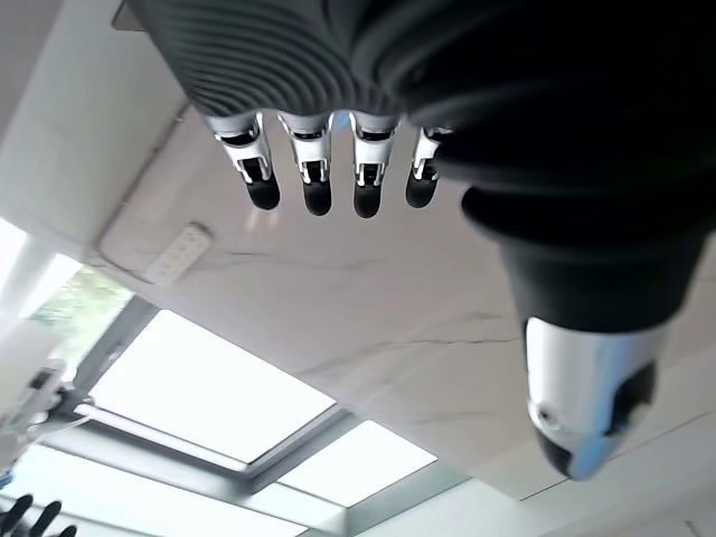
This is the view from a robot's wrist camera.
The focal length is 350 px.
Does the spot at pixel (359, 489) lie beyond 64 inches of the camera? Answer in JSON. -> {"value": true}
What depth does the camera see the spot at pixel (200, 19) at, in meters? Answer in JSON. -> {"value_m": 0.054}
